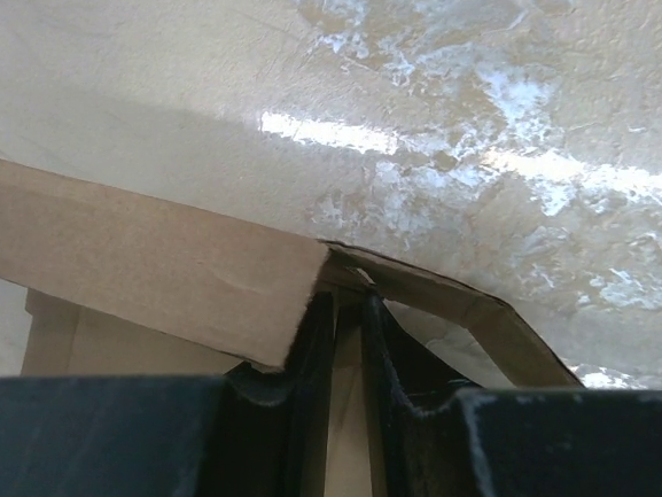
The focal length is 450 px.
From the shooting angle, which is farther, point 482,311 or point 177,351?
point 177,351

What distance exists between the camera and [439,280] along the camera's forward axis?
159mm

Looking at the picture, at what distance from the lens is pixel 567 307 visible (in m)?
0.148

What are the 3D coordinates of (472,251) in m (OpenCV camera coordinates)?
(0.050, 0.001, 0.158)

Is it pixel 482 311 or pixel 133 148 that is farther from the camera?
pixel 133 148

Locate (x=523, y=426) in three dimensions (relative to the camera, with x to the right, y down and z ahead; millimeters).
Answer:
(15, 14, 34)

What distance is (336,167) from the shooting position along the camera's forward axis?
0.569 feet

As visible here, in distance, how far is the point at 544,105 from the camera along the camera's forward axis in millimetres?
147

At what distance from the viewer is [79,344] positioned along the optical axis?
0.206 metres

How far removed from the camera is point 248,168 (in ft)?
0.612

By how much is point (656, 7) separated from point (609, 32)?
1.4 cm

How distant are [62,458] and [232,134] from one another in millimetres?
170

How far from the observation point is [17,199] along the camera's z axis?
0.318 feet

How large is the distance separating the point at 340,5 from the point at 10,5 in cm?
17.3

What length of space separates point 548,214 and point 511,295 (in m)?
0.031

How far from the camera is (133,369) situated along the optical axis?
19.6 cm

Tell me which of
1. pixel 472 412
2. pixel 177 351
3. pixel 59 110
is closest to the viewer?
pixel 472 412

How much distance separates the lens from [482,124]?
0.154 meters

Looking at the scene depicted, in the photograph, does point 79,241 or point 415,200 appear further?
point 415,200

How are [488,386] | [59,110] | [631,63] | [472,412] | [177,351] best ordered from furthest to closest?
1. [59,110]
2. [177,351]
3. [631,63]
4. [488,386]
5. [472,412]

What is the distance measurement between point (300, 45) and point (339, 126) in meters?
0.036

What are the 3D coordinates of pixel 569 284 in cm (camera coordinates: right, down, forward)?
(8.0, 1.2, 14.8)

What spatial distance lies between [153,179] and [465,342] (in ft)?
0.488
